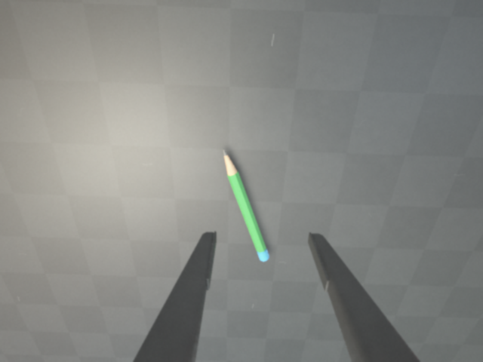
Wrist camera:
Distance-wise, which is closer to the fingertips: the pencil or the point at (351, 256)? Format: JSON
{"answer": "pencil"}

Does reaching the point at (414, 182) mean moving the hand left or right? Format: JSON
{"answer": "right"}

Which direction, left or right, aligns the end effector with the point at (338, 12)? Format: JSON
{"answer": "right"}

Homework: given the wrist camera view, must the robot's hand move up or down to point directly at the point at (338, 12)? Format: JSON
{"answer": "up"}

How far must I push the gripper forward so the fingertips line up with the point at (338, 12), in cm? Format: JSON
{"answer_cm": 6.9}

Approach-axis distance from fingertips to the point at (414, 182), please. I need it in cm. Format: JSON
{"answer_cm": 6.9}

